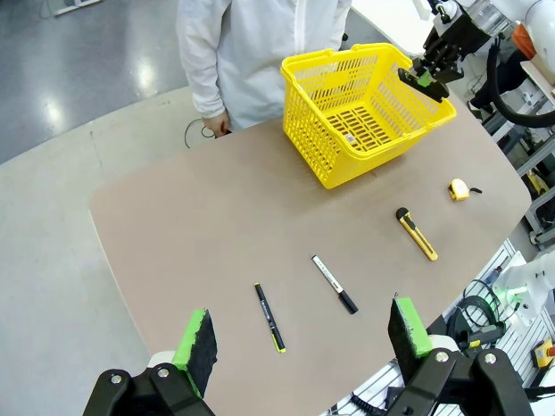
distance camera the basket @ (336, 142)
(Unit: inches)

~21.0 inches

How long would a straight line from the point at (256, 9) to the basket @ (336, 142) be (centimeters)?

~37.1 centimeters

